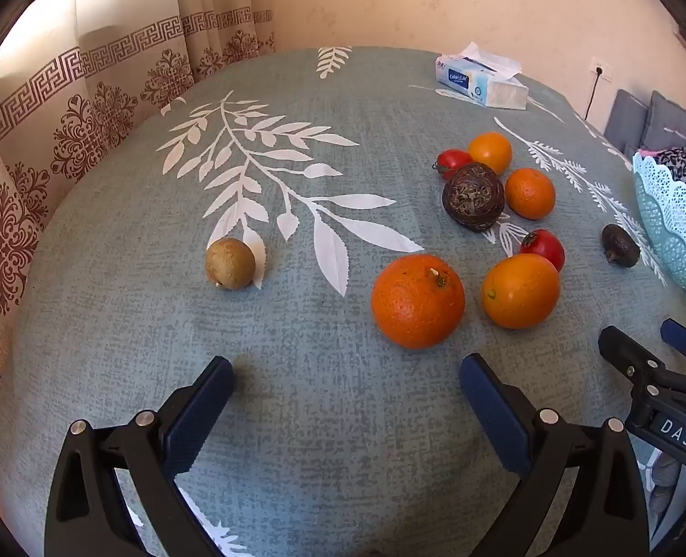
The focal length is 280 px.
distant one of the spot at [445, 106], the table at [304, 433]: The spot at [445, 106]
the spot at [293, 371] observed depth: 11 cm
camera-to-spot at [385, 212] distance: 17 cm
